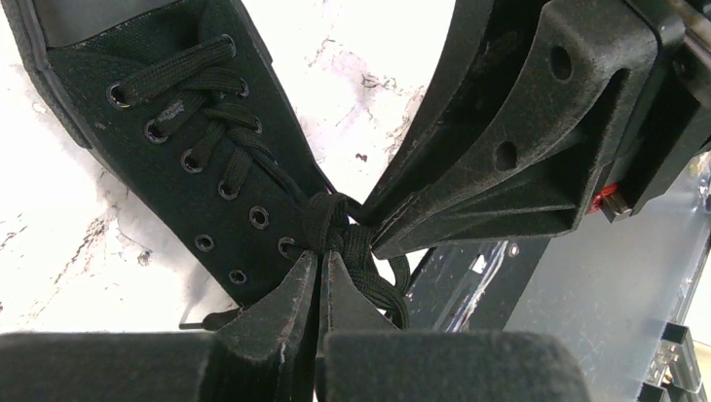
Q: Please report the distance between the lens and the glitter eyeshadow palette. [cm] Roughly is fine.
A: no glitter eyeshadow palette in this image
